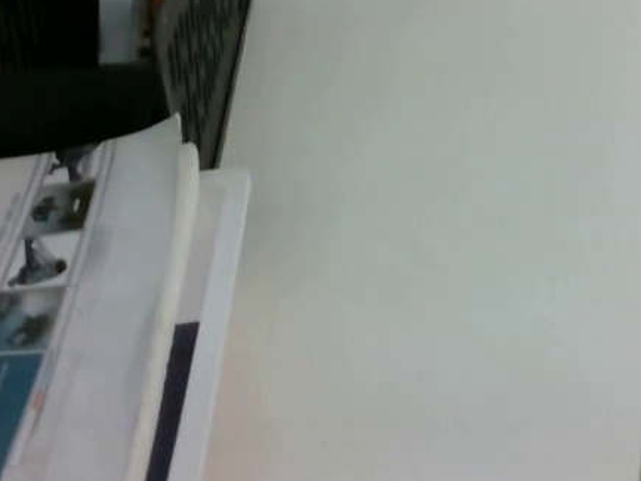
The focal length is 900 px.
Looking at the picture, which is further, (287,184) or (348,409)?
(287,184)

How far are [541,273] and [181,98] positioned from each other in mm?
161

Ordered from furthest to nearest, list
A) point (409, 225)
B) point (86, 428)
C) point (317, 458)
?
point (409, 225)
point (317, 458)
point (86, 428)

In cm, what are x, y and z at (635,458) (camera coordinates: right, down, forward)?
(10.3, 7.1, 29.2)

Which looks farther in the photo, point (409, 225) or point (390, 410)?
point (409, 225)

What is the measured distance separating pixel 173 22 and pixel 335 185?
10.7cm

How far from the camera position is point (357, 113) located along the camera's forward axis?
459 mm

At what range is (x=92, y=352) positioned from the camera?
0.258 meters

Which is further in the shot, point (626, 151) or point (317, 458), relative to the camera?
point (626, 151)

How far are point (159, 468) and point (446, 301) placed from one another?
0.481 ft

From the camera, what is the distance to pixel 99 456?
0.232 meters

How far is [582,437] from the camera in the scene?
29.9 cm

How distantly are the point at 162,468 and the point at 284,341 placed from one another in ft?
0.338

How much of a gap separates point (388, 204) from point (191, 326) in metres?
0.140

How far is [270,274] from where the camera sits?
37.1 cm

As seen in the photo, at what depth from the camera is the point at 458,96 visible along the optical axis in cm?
46.3

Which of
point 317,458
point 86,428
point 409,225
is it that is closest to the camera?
point 86,428

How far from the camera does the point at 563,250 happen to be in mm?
369

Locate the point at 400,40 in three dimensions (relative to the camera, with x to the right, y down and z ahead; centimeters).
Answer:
(4.6, -11.4, 51.2)

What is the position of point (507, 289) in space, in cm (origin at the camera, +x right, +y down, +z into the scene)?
(7.4, 1.9, 35.5)

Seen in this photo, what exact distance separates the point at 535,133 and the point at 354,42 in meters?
0.132

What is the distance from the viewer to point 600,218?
0.383 meters

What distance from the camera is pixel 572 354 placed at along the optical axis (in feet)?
1.072
